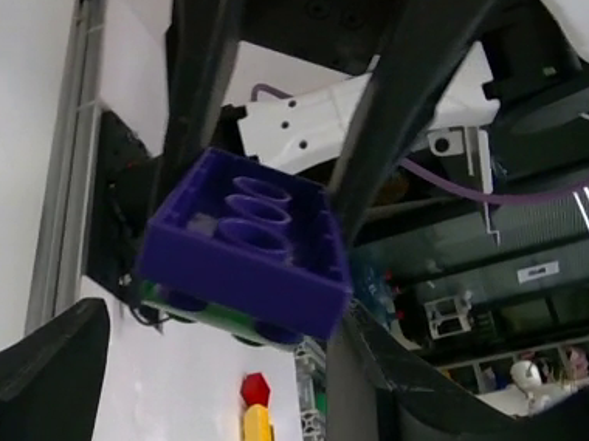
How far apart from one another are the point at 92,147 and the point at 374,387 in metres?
0.494

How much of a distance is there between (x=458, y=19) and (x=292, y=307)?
7.1 centimetres

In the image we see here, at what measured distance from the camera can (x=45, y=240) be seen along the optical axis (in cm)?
46.0

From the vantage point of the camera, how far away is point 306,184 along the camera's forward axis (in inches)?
5.74

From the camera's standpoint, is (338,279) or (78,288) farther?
(78,288)

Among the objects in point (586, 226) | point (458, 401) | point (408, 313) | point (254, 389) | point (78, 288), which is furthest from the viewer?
point (408, 313)

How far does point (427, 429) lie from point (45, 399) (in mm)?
64

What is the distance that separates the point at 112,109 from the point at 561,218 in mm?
4505

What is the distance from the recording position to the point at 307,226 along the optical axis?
0.128 m

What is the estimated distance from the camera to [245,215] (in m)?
0.114

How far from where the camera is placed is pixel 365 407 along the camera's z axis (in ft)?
0.317

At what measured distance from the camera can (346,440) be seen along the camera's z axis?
107mm

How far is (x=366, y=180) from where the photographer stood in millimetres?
131

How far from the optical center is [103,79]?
613 mm

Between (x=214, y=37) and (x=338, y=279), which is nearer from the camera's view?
(x=338, y=279)

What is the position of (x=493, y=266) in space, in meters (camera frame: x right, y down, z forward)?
(1.510, 0.363, 4.866)

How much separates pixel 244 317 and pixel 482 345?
209.40 inches

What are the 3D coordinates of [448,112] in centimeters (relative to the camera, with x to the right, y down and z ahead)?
(11.3, -8.0, 47.2)

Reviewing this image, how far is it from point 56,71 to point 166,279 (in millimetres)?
523

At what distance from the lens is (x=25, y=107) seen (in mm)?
485

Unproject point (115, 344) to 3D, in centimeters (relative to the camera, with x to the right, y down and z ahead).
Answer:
(-15.0, 10.4, 49.2)

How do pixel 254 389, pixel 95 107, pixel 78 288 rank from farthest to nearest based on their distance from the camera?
pixel 254 389, pixel 95 107, pixel 78 288

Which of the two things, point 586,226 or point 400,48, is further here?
point 586,226
